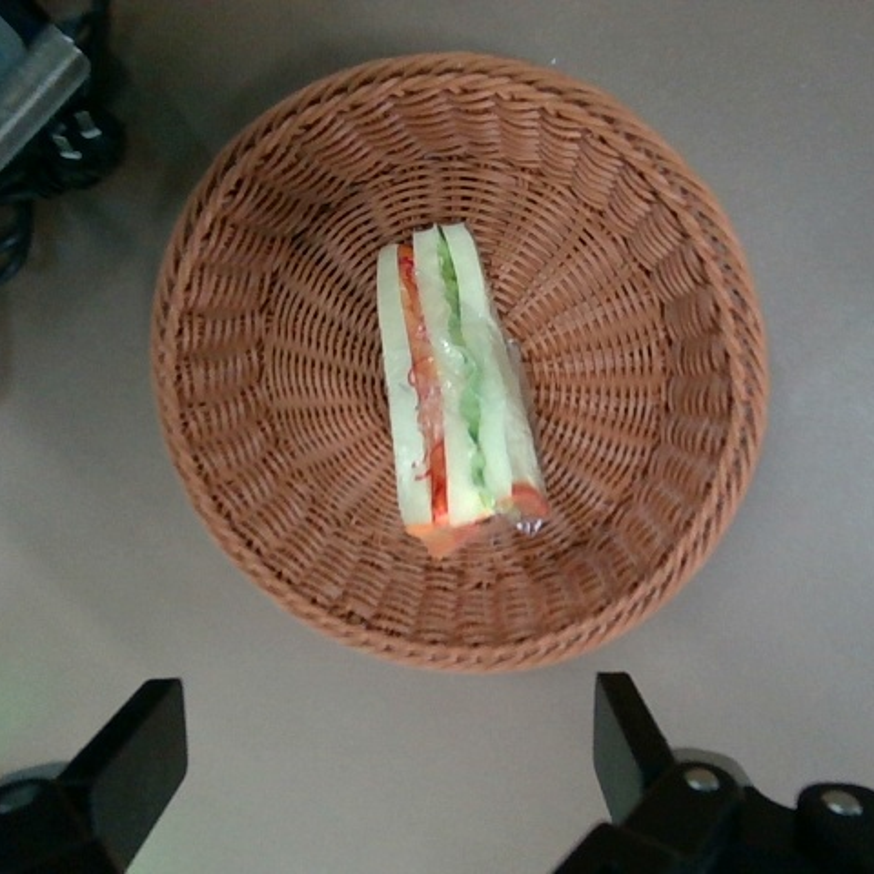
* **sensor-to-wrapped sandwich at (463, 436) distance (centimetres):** 27.4
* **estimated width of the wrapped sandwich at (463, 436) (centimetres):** 5.5
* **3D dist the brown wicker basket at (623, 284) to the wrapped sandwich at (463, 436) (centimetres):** 12.5
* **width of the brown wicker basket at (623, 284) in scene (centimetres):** 28.8
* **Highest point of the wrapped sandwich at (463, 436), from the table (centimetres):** 13.3
